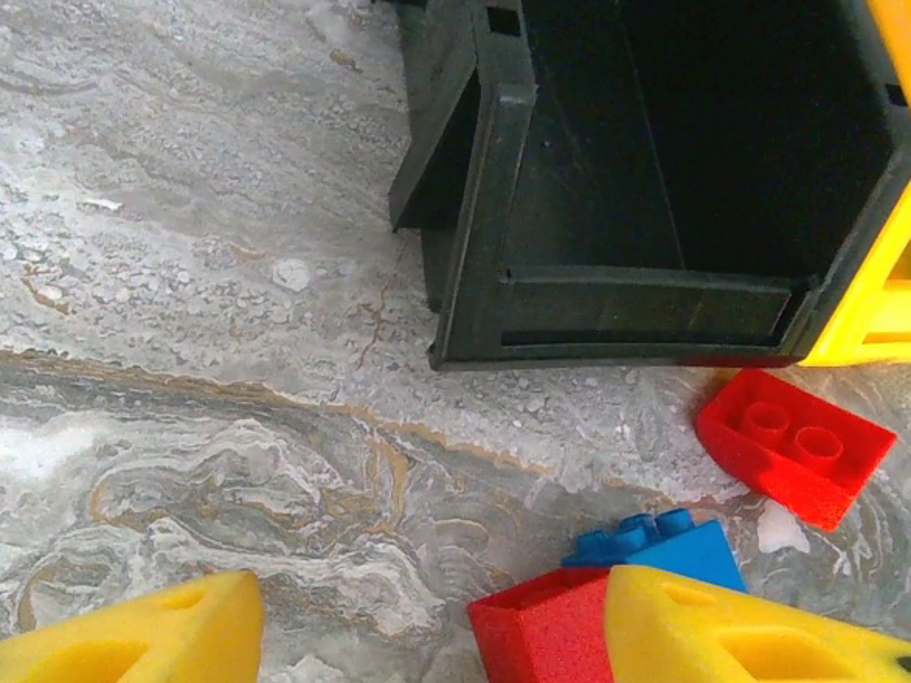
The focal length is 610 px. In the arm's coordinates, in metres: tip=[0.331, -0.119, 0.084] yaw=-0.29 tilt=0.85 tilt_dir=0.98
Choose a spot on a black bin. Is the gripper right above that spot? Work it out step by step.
Black bin: at (647, 171)
Spot straight below the gripper: (342, 600)
Gap right in the image ≈ 0.108 m
Gap up in the image ≈ 0.152 m
Image right, in the arm's axes = (cos(yaw), sin(yaw)) = (cos(-0.29), sin(-0.29)) = (0.958, -0.286)
Image up, in the arm's axes = (-sin(yaw), cos(yaw)) = (0.286, 0.958)
Move = gap right × image right + gap up × image up = 0.108 × (0.958, -0.286) + 0.152 × (0.286, 0.958) = (0.147, 0.115) m
New position = tip + move = (0.331, -0.119) + (0.147, 0.115) = (0.478, -0.004) m
Distance to move = √(0.147² + 0.115²) = 0.187 m
Lined up (within 0.02 m)? 0.187 ≥ 0.02, so no
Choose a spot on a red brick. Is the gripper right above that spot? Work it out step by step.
Red brick: at (554, 660)
Spot straight below the gripper: (342, 600)
Gap right in the image ≈ 0.044 m
Gap up in the image ≈ -0.013 m
Image right, in the arm's axes = (cos(yaw), sin(yaw)) = (cos(-0.29), sin(-0.29)) = (0.958, -0.286)
Image up, in the arm's axes = (-sin(yaw), cos(yaw)) = (0.286, 0.958)
Move = gap right × image right + gap up × image up = 0.044 × (0.958, -0.286) + (-0.013) × (0.286, 0.958) = (0.038, -0.025) m
New position = tip + move = (0.331, -0.119) + (0.038, -0.025) = (0.369, -0.144) m
Distance to move = √(0.038² + (-0.025)²) = 0.045 m
Lined up (within 0.02 m)? 0.045 ≥ 0.02, so no
